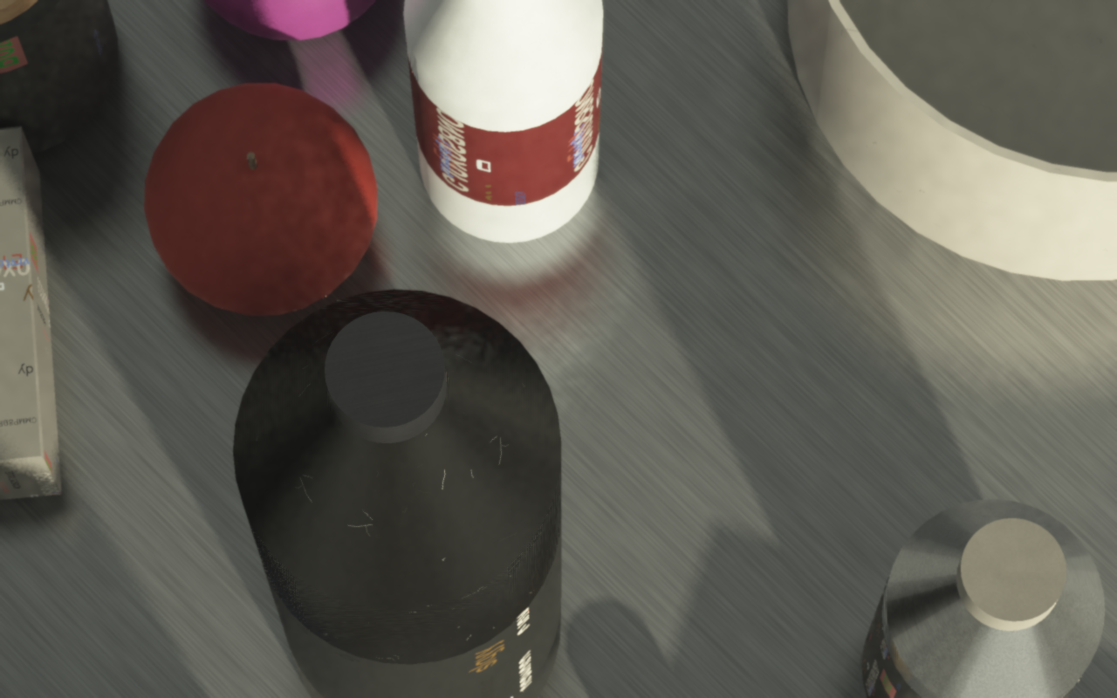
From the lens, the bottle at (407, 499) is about 1.03m away.
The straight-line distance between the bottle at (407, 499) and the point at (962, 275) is 0.35m.
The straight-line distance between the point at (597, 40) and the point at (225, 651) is 0.24m.
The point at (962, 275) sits 1.33m from the camera.
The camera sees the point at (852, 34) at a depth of 1.23m.
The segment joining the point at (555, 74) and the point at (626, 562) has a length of 0.19m.
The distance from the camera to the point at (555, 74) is 1.19m.
